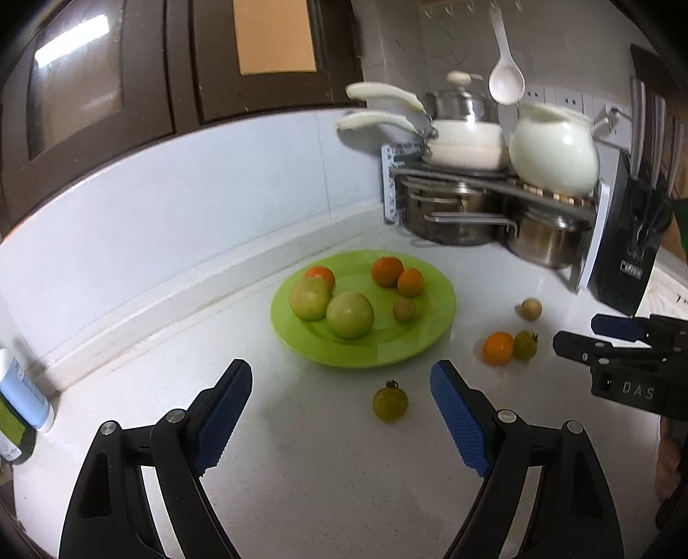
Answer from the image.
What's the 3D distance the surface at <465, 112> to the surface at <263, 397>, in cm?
49.8
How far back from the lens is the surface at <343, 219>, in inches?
18.8
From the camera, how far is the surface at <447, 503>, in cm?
12.9
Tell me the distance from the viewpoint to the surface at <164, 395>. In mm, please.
232
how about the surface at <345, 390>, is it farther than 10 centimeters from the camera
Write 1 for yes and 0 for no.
1
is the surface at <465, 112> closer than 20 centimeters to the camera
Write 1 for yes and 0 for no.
0
